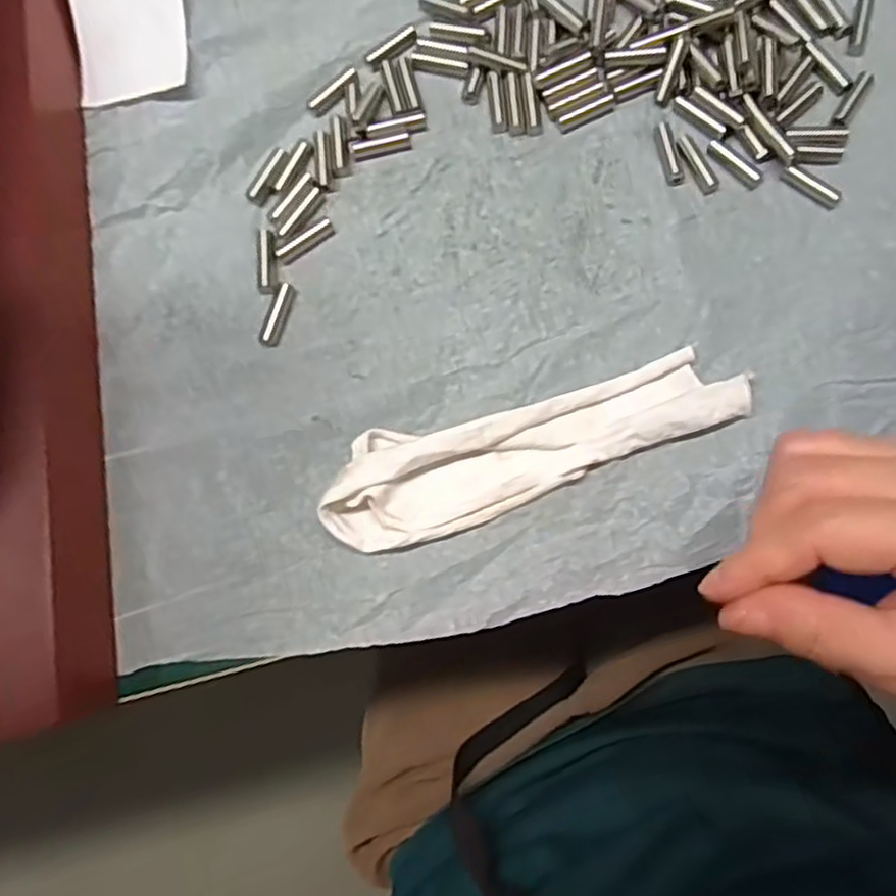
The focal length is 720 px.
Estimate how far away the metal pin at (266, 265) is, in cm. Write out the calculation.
Endpoints: (267, 228), (267, 293)
Real size ~ 2.9 cm
Size in pixels = 293 - 228 = 65 px
Depth = focal length * real size / size in pixels = 720 * 2.9 / 65 = 32.1 cm
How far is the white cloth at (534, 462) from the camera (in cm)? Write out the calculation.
Endpoints: (317, 506), (753, 394)
Real size ~ 18.5 cm
Size in pixels = sqrt((753 - 317)**2 + (506 - 394)**2) = 450 px
Depth = focal length * real size / size in pixels = 720 * 18.5 / 450 = 29.6 cm
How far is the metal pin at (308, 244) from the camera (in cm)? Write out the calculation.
Endpoints: (278, 260), (332, 224)
Real size ~ 3.0 cm
Size in pixels = sqrt((332 - 278)**2 + (260 - 224)**2) = 65 px
Depth = focal length * real size / size in pixels = 720 * 3.0 / 65 = 33.2 cm
